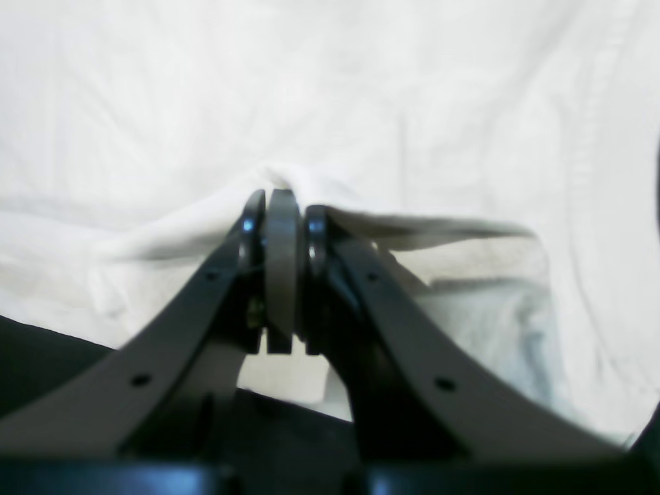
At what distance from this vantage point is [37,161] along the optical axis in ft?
0.800

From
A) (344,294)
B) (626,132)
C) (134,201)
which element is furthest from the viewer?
(134,201)

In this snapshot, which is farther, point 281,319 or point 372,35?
point 372,35

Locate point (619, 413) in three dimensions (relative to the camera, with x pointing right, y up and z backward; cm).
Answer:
(11.2, -6.5, -15.8)

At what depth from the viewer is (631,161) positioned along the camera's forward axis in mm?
156

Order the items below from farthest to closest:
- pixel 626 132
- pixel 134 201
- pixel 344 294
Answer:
pixel 134 201 > pixel 626 132 > pixel 344 294

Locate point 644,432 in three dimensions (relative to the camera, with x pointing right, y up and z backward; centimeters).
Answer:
(12.1, -7.2, -15.7)

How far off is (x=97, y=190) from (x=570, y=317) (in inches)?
10.32

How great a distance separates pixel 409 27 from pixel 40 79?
0.247 m

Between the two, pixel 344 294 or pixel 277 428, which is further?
pixel 277 428

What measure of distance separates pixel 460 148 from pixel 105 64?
0.719ft

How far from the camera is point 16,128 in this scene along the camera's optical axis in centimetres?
25.0

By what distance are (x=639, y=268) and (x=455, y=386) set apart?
139 mm

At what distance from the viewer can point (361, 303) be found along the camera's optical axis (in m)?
0.079

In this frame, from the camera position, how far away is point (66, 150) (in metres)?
0.236

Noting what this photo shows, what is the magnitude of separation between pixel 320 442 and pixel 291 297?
13.4cm

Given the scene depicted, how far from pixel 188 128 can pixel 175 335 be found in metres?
0.176

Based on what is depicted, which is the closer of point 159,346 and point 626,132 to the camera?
point 159,346

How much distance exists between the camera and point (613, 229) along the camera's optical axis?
0.158 m

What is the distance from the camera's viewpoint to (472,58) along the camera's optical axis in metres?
0.169

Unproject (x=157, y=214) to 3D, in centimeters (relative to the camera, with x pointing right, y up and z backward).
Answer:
(-10.4, 2.0, -21.8)

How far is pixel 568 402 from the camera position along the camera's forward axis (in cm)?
15.8

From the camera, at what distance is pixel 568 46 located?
6.28 inches
